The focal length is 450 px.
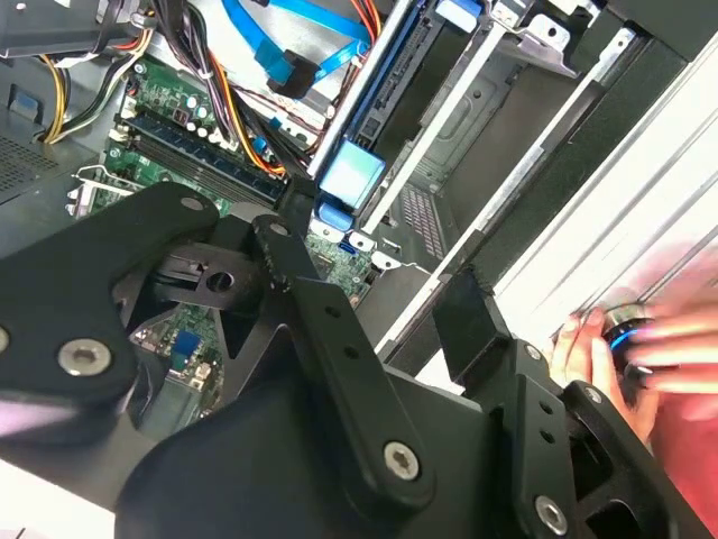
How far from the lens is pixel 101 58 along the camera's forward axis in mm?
328

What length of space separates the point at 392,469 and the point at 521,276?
38.6 centimetres

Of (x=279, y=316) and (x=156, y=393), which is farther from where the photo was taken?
(x=156, y=393)

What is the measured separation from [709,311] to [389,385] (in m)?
0.40

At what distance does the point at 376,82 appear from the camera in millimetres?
197

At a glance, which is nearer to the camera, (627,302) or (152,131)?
(152,131)

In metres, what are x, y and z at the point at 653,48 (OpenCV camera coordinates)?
(0.110, -0.081, 0.163)

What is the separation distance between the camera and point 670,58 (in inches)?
6.45

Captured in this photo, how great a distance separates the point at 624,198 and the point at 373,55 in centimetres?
28.5

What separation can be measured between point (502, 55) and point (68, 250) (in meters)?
0.32

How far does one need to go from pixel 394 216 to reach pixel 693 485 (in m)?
0.60

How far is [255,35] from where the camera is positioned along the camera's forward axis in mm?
167

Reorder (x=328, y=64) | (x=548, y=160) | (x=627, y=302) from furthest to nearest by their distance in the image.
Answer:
1. (x=627, y=302)
2. (x=328, y=64)
3. (x=548, y=160)

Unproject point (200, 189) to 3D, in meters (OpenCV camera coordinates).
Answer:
(-0.129, -0.064, 0.366)

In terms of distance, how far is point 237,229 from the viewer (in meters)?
0.11

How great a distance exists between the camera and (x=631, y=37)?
0.544 ft

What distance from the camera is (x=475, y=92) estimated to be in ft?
1.09

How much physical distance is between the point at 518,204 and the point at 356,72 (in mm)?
133

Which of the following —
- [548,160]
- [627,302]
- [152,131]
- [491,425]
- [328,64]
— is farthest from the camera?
[627,302]

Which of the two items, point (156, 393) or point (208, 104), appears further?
point (156, 393)

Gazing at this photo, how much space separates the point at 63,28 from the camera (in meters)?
0.23

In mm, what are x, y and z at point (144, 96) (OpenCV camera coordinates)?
(-160, -129, 332)

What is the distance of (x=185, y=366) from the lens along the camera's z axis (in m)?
0.43
